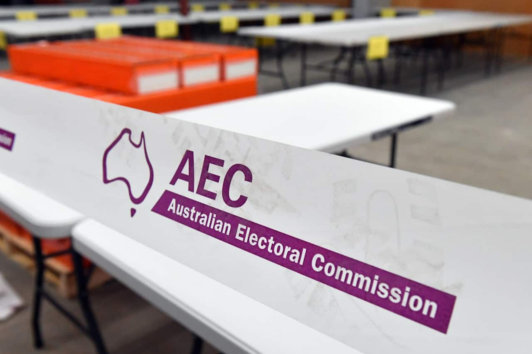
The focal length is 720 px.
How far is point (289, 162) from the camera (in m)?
2.72
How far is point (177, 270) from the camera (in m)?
3.03
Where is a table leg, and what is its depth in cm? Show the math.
Location: (38, 293)
Opposite edges: (36, 347), (39, 238)
Size in the image = sqrt((39 - 36)^2 + (347 - 238)^2) = 109 px
Real size ≈ 63.0 cm
Distance = focal length * real size / size in the image = 720 * 63.0 / 109 = 416.1 cm
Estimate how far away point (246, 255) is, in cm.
278.3
